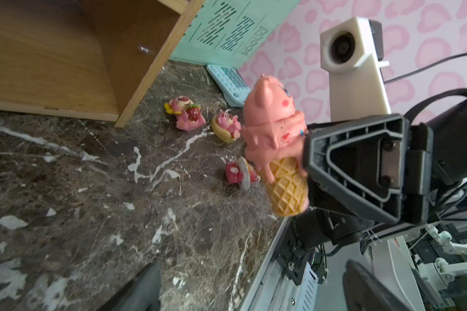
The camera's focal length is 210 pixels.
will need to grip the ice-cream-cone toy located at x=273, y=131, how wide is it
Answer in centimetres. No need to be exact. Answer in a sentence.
The ice-cream-cone toy located at x=273, y=131 is approximately 3 centimetres in width.

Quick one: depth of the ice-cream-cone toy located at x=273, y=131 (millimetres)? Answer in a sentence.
Relative to the camera, the ice-cream-cone toy located at x=273, y=131 sits at a depth of 100 millimetres.

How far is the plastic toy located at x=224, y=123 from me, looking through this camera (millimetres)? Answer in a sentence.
The plastic toy located at x=224, y=123 is at a depth of 394 millimetres.

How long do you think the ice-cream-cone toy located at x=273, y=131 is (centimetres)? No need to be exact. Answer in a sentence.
A ruler laid along the ice-cream-cone toy located at x=273, y=131 would read about 7 centimetres.

